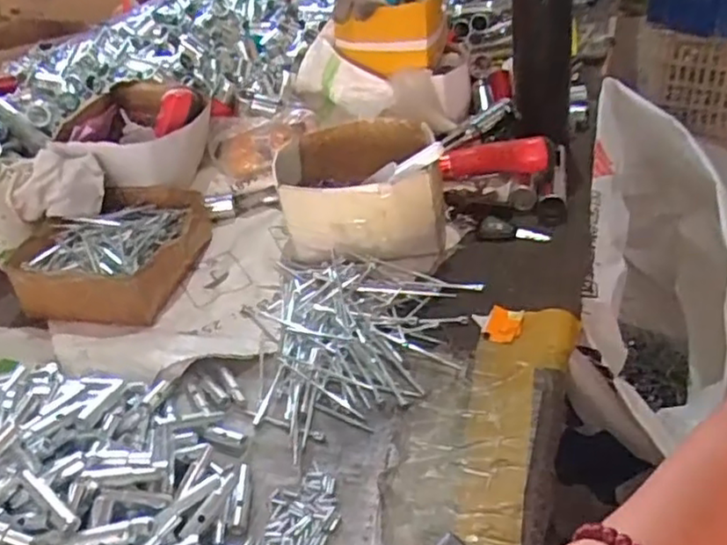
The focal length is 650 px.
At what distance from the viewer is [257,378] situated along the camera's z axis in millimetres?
554

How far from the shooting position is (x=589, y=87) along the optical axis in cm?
88.4

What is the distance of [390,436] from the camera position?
1.566 feet

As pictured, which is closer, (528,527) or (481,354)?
(528,527)

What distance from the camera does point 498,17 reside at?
3.911 feet

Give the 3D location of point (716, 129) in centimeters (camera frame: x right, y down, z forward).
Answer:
(105.6, -42.7, 197.3)

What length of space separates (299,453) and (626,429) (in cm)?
32.9

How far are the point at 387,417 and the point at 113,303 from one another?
1.010 feet

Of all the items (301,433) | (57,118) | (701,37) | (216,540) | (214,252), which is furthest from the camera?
(701,37)

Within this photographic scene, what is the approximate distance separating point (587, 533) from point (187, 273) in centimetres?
50.7

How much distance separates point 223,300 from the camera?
65.4 cm

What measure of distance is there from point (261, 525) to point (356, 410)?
0.110 metres

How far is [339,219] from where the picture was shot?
0.631 metres

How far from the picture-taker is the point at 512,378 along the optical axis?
1.669ft

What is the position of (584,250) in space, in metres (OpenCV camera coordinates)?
(0.218, -0.021, 0.651)

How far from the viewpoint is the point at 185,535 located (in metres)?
0.428

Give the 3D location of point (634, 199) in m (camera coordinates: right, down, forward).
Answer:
(0.366, -0.099, 0.891)

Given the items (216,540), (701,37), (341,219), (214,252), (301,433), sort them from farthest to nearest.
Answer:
(701,37) > (214,252) > (341,219) > (301,433) > (216,540)

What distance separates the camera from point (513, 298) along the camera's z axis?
588mm

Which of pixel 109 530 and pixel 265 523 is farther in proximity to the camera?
pixel 265 523

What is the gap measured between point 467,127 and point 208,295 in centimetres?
37.5

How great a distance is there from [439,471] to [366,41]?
0.528 m

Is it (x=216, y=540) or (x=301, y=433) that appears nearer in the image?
(x=216, y=540)
